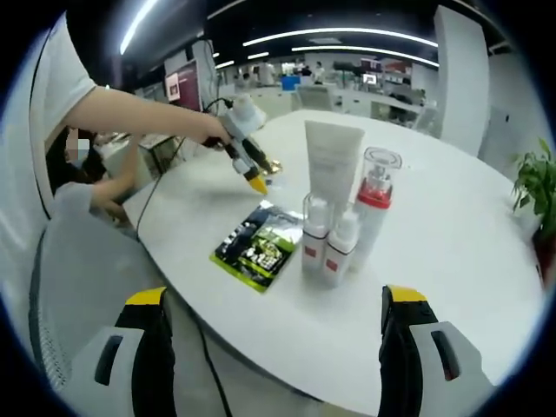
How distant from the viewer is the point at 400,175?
0.415 metres

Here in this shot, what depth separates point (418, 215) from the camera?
0.982 feet

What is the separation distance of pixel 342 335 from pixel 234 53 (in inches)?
233.02

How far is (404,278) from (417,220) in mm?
147

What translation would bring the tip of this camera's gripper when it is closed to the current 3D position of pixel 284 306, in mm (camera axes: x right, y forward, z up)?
(1, 87, -70)

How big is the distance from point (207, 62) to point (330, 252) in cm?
72.2

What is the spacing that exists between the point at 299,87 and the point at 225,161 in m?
1.753

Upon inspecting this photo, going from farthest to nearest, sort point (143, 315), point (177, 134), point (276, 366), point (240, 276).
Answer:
point (177, 134)
point (240, 276)
point (276, 366)
point (143, 315)

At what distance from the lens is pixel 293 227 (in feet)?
1.045

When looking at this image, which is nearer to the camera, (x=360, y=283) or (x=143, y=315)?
(x=143, y=315)

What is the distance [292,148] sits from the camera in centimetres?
58.2

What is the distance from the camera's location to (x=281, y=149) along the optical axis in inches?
22.93

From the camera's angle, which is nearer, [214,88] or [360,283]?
[360,283]

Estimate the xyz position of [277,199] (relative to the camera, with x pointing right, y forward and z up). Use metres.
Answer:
(0.005, 0.383, 0.021)

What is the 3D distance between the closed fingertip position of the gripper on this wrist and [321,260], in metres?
0.092

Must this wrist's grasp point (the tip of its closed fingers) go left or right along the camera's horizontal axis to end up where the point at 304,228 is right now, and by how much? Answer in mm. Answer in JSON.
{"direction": "right", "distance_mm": 21}

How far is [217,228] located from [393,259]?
31.3cm

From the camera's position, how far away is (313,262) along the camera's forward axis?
222 mm

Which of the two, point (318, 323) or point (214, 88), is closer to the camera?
point (318, 323)

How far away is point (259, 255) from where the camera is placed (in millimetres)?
279

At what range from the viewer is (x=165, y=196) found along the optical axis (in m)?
0.450

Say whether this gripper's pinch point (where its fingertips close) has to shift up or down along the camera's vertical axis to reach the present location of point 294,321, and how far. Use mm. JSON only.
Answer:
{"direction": "down", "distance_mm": 83}

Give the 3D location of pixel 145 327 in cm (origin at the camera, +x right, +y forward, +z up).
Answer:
(-5.9, 5.5, -5.4)

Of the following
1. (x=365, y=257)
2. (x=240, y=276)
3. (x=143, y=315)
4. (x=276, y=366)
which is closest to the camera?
(x=143, y=315)

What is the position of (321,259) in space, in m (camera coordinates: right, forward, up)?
(0.054, 0.207, -0.059)

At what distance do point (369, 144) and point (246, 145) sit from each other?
1.500 feet

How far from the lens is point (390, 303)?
0.248ft
